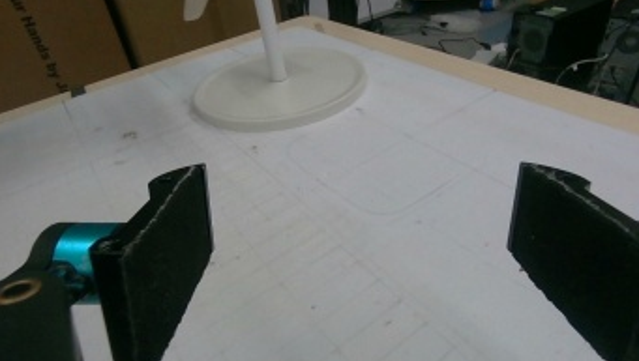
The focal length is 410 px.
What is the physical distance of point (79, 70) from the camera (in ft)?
4.836

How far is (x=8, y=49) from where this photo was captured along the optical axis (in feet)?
4.344

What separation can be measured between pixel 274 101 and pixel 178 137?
0.357ft

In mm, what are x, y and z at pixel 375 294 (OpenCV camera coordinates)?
(33, 68, 244)

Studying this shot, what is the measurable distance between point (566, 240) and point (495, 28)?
9.197 ft

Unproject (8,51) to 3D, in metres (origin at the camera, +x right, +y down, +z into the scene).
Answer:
(-1.031, -0.429, 1.326)

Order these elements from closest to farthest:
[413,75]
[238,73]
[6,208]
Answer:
[6,208], [413,75], [238,73]

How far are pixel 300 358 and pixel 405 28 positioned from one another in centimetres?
277.6

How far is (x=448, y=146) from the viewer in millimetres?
358

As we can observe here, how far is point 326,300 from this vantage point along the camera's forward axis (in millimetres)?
245

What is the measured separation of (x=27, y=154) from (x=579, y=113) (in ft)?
1.883

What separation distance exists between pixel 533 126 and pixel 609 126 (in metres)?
0.067

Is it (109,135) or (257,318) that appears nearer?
(257,318)

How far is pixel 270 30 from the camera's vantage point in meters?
0.453

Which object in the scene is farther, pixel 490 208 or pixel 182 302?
pixel 490 208

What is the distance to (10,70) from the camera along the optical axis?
4.429 feet

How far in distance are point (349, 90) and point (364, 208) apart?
18.4 centimetres

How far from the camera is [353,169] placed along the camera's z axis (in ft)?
1.141

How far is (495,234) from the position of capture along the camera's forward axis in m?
0.270

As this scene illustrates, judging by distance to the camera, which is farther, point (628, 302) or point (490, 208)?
point (490, 208)

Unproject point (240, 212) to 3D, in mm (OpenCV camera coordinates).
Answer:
(-62, 25, 320)

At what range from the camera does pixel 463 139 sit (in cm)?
36.4

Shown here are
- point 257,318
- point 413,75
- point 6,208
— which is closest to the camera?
point 257,318
